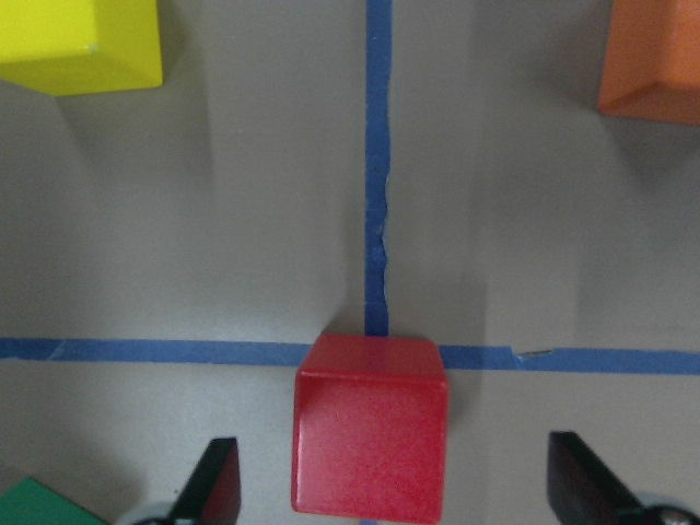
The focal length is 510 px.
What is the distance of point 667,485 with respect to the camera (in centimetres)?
20.4

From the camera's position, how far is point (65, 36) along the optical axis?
15.6 centimetres

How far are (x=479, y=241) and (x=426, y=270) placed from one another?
24 millimetres

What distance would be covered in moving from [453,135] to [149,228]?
0.129 meters

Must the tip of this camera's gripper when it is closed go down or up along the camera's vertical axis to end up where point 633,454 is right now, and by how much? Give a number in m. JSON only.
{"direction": "down", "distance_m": 0.020}

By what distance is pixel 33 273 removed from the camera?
217 mm

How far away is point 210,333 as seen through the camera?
0.214 meters

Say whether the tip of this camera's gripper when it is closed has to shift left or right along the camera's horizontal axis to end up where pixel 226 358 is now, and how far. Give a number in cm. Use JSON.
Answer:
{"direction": "left", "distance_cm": 6.4}

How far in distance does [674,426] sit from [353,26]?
202 mm

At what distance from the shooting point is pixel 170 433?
0.219 m

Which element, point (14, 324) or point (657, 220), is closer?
point (657, 220)

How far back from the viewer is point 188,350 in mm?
215

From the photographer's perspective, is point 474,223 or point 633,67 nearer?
point 633,67

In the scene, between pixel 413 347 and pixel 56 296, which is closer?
pixel 413 347

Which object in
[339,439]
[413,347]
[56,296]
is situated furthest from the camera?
[56,296]

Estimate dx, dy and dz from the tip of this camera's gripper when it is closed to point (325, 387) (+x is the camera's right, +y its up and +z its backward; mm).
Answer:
(-20, 18, -2)

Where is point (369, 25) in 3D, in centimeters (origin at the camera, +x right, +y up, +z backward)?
(0.6, 9.1, -19.6)

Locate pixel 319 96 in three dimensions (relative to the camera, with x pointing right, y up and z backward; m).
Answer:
(-0.013, 0.065, -0.200)

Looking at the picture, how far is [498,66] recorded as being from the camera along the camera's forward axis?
0.635 feet

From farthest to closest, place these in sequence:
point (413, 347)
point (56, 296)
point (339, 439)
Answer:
point (56, 296), point (413, 347), point (339, 439)

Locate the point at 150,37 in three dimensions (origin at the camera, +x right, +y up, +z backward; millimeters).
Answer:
(-76, 85, -191)

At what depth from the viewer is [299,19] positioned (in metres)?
0.197

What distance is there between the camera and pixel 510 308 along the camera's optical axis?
7.97 inches

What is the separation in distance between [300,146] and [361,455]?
0.118m

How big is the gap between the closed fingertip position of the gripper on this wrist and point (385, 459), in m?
0.006

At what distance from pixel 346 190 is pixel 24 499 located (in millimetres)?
191

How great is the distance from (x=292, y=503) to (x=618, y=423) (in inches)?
5.21
